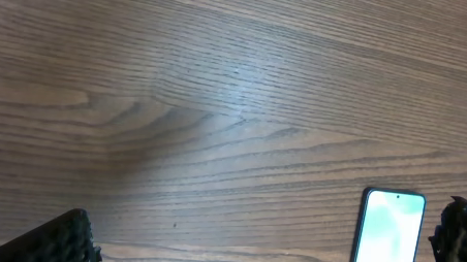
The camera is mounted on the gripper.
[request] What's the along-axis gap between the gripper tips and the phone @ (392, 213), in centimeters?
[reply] 19.9 centimeters.
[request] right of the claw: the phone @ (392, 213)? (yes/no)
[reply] Yes.
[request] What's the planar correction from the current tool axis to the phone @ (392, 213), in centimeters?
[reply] 14.4 centimeters to the right, then 18.1 centimeters down.
